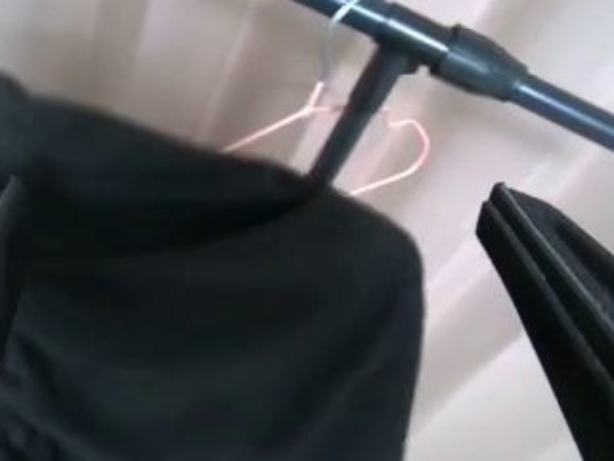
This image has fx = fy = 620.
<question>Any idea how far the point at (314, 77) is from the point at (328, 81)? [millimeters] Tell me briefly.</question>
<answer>25 millimeters or so.</answer>
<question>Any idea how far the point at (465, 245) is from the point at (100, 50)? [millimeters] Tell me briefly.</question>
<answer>489 millimeters or so.</answer>
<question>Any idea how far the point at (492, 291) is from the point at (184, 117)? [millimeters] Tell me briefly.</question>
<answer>442 millimeters or so.</answer>
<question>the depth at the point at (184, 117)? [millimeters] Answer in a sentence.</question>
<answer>The camera is 727 millimeters from the point at (184, 117).</answer>
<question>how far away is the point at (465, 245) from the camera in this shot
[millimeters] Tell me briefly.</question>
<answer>About 784 millimeters.</answer>
